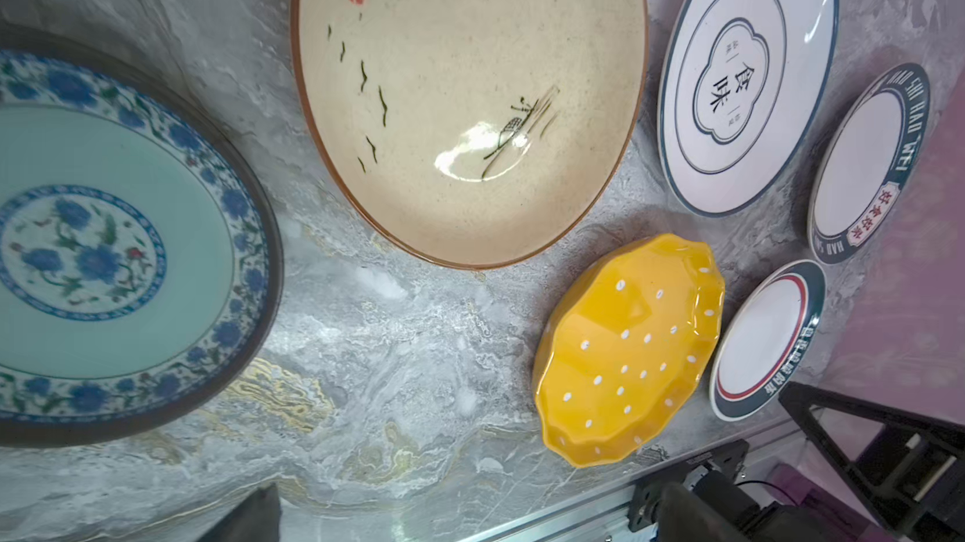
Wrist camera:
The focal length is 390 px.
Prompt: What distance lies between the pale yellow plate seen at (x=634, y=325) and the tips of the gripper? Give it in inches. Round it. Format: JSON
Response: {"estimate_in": 11}

